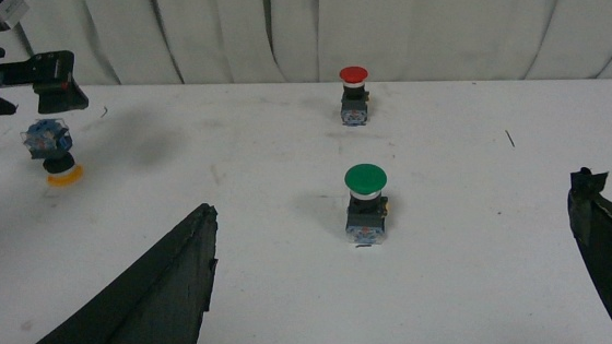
(1) Work out how far the green button is from the camera's viewpoint.
1: 75.3cm 2: 145.2cm 3: 39.1cm 4: 279.8cm
Solution: 3: 39.1cm
